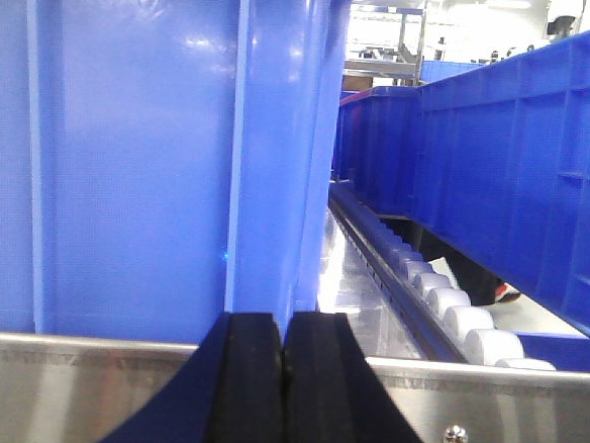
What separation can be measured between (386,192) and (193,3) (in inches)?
19.40

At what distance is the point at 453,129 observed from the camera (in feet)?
1.518

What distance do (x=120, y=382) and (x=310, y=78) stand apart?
0.407ft

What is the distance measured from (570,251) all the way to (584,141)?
5.9cm

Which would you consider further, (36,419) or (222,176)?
(36,419)

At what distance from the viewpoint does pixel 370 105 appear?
0.698 m

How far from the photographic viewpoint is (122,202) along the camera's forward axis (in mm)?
172

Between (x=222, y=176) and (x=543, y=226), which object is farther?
(x=543, y=226)

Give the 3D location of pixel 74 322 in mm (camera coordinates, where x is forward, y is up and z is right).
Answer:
(185, -37, -82)

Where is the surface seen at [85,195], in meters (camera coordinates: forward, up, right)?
(0.171, 0.009, -0.073)

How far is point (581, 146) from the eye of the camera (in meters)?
0.273

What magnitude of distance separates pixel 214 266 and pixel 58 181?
6.2cm

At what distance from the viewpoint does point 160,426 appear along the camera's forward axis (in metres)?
0.071

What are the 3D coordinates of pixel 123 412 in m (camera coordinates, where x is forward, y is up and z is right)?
(0.181, -0.068, -0.062)

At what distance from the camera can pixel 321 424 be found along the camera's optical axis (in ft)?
0.244

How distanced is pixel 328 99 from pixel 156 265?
0.289 ft

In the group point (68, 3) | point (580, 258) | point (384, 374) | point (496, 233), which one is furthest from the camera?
point (496, 233)

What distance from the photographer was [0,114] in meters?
0.163

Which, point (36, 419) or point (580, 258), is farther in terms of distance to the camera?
point (580, 258)

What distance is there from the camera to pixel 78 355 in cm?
17.1

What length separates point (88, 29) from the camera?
155mm

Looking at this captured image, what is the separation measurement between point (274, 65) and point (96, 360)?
115mm

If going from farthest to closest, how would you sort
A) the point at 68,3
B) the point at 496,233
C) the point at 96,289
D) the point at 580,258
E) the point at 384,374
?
1. the point at 496,233
2. the point at 580,258
3. the point at 384,374
4. the point at 96,289
5. the point at 68,3
